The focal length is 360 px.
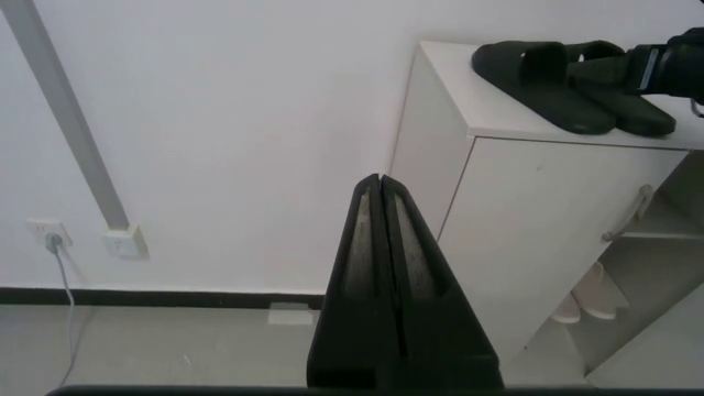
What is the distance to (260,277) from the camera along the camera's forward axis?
0.820 m

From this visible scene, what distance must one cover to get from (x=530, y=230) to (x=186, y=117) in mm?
519

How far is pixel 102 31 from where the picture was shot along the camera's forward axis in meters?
0.483

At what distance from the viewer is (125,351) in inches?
30.83

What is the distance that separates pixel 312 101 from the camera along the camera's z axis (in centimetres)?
56.1

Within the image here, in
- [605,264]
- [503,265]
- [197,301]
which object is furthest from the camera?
[197,301]

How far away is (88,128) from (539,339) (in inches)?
38.30

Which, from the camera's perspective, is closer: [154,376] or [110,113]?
[110,113]

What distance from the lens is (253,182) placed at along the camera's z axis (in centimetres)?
64.8

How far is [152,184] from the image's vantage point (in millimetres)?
638

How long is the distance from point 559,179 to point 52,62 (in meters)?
0.665

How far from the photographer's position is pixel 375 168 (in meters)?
0.637

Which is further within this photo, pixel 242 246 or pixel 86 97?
pixel 242 246

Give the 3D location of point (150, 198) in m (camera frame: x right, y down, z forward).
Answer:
(-0.366, -0.007, 0.657)

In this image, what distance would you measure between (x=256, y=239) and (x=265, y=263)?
77 mm

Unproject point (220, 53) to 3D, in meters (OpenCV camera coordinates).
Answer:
(-0.182, -0.214, 0.509)

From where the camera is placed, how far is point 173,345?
803mm

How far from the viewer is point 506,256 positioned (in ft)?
1.419

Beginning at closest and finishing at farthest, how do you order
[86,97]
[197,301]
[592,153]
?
[592,153], [86,97], [197,301]

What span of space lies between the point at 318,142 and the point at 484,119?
0.331 metres

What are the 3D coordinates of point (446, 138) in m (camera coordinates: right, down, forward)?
(0.103, -0.068, 0.375)

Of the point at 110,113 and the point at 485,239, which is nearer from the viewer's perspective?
the point at 485,239

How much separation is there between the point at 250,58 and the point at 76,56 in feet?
0.799
